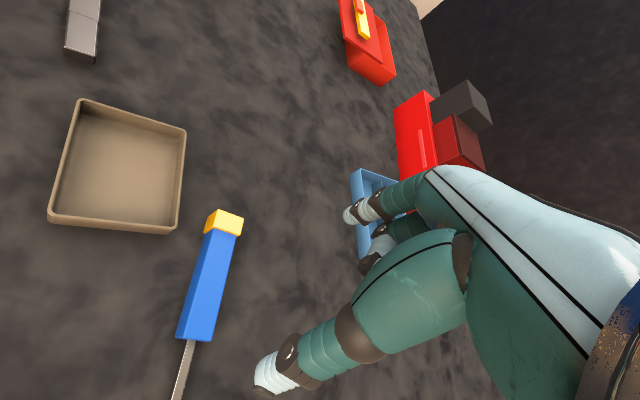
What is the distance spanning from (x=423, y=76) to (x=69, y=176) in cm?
98.6

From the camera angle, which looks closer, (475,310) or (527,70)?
(475,310)

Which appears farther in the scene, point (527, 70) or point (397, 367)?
point (527, 70)

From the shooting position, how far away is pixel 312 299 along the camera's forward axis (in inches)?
16.12

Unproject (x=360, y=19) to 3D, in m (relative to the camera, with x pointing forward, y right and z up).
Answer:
(0.630, 0.086, 0.382)

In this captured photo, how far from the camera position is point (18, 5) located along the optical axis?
29.8 centimetres

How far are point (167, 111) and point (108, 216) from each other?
14.7 centimetres

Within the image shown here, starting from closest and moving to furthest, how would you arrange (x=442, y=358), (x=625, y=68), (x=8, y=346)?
(x=8, y=346) → (x=442, y=358) → (x=625, y=68)

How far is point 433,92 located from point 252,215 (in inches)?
33.44

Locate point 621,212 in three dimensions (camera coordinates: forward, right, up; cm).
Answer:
(78.7, 79.5, -3.3)

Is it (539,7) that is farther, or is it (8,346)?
(539,7)

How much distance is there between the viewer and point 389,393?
0.443 m

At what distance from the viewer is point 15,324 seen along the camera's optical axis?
0.227 meters

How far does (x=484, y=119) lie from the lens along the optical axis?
0.621m

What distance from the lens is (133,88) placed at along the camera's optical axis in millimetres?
345

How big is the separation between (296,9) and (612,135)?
912mm

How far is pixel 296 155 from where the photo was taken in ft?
1.578

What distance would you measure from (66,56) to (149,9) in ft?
0.463

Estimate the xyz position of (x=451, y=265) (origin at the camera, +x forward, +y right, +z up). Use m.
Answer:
(0.073, 0.032, -0.016)

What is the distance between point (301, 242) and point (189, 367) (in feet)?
0.664

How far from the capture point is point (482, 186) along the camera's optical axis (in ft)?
0.286

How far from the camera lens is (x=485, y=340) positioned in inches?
2.45

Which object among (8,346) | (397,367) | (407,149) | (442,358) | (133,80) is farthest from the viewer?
(407,149)
